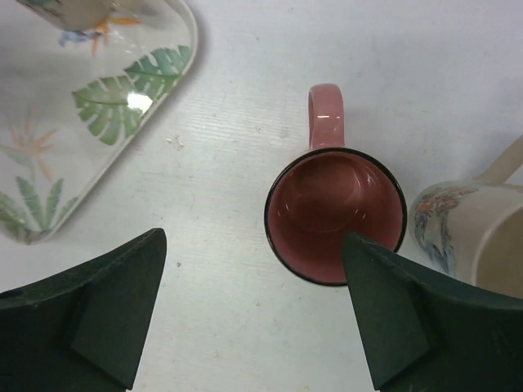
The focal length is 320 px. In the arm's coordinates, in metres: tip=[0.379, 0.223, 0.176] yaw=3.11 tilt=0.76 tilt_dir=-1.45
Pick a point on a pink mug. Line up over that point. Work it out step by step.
Pink mug: pixel (335, 191)
Spot straight below the gripper: (266, 215)
Error right in the image ≈ 0.053 m
Error up in the image ≈ 0.004 m
Image right, in the arm's axes = (cos(yaw), sin(yaw)) = (cos(3.11), sin(3.11)) = (-1.000, 0.032)
Image up, in the arm's axes = (-sin(yaw), cos(yaw)) = (-0.032, -1.000)
Move = error right × image right + error up × image up = 0.053 × (-1.000, 0.032) + 0.004 × (-0.032, -1.000) = (-0.053, -0.002) m
New position = tip + move = (0.379, 0.223) + (-0.053, -0.002) = (0.326, 0.221) m
Length of the move = √((-0.053)² + (-0.002)²) = 0.053 m
Already lined up (within 0.02 m)? 0.053 ≥ 0.02, so no
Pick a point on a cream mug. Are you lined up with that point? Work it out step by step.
Cream mug: pixel (466, 224)
Spot straight below the gripper: (266, 215)
Error right in the image ≈ 0.119 m
Error up in the image ≈ -0.003 m
Image right, in the arm's axes = (cos(yaw), sin(yaw)) = (cos(3.11), sin(3.11)) = (-1.000, 0.032)
Image up, in the arm's axes = (-sin(yaw), cos(yaw)) = (-0.032, -1.000)
Move = error right × image right + error up × image up = 0.119 × (-1.000, 0.032) + (-0.003) × (-0.032, -1.000) = (-0.119, 0.007) m
New position = tip + move = (0.379, 0.223) + (-0.119, 0.007) = (0.260, 0.230) m
Length of the move = √((-0.119)² + 0.007²) = 0.119 m
Lined up (within 0.02 m)? 0.119 ≥ 0.02, so no
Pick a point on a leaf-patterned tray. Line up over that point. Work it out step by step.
Leaf-patterned tray: pixel (80, 91)
Spot straight below the gripper: (266, 215)
Error right in the image ≈ -0.202 m
Error up in the image ≈ 0.100 m
Image right, in the arm's axes = (cos(yaw), sin(yaw)) = (cos(3.11), sin(3.11)) = (-1.000, 0.032)
Image up, in the arm's axes = (-sin(yaw), cos(yaw)) = (-0.032, -1.000)
Move = error right × image right + error up × image up = -0.202 × (-1.000, 0.032) + 0.100 × (-0.032, -1.000) = (0.199, -0.106) m
New position = tip + move = (0.379, 0.223) + (0.199, -0.106) = (0.578, 0.117) m
Length of the move = √(0.199² + (-0.106)²) = 0.225 m
Already lined up (within 0.02 m)? 0.225 ≥ 0.02, so no
